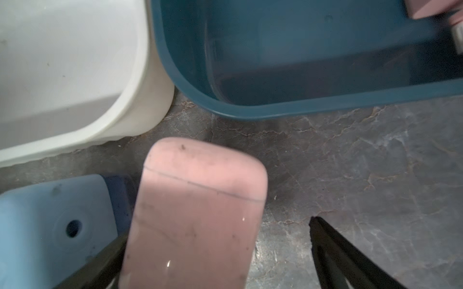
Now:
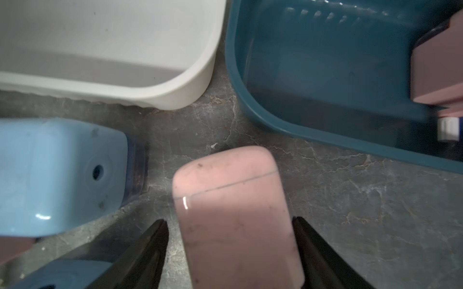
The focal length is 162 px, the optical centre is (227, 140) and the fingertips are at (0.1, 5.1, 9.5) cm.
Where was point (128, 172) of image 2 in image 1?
[119, 211]
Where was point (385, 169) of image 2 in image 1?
[400, 111]
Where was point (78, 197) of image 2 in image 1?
[54, 263]
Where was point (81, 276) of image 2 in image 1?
out of view
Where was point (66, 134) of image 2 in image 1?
[19, 206]
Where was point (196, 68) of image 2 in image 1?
[133, 84]
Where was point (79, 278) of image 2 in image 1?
out of view
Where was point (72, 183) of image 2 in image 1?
[40, 253]
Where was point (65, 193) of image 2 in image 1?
[35, 266]
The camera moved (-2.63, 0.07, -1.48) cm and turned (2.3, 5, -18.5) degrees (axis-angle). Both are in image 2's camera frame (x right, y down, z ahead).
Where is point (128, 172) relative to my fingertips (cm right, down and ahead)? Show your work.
Match in image 1: (119, 211)
Lens distortion: small
With the camera's turn undone = (119, 211) rotated by (-2.3, -5, 18.5) degrees = (75, 180)
Shift in x = 75 − 128 = -53 px
Pixels from centre = 75 − 227 = -152 px
Depth = (focal length × move right − pixels from centre × move ahead) ÷ shift = (162 × (-2.63) − (-152) × (-1.48)) ÷ (-53) = (-426.06 − 224.96) ÷ (-53) = -651.02 ÷ (-53) = 12.3 cm
Right of the camera = (x − centre x) × depth ÷ focal length = (128 − 227) × 12.3 ÷ 162 = -7.5 cm
Down from the camera = (y − centre y) × depth ÷ focal length = (172 − 140) × 12.3 ÷ 162 = 2.4 cm
From the fingertips = (right, down, depth) − fingertips = (-7.5, 2.4, 12.3) − (0.1, 5.1, 9.5) = (-7.6, -2.7, 2.8) cm
Would the fingertips close on that exact spot? no
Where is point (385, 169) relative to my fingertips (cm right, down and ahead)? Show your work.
Match in image 1: (400, 111)
Lens distortion: small
With the camera's turn undone = (400, 111) rotated by (-2.3, -5, 18.5) degrees = (372, 169)
Shift in x = 372 − 385 = -13 px
Pixels from centre = 372 − 227 = 145 px
Depth = (focal length × move right − pixels from centre × move ahead) ÷ shift = (162 × (-2.63) − 145 × (-1.48)) ÷ (-13) = (-426.06 − (-214.6)) ÷ (-13) = -211.46 ÷ (-13) = 16.3 cm
Right of the camera ≈ 15.9 cm
Down from the camera ≈ 2.7 cm
From the fingertips = (right, down, depth) − fingertips = (15.9, 2.7, 16.3) − (0.1, 5.1, 9.5) = (15.8, -2.4, 6.8) cm
Would the fingertips close on that exact spot? no
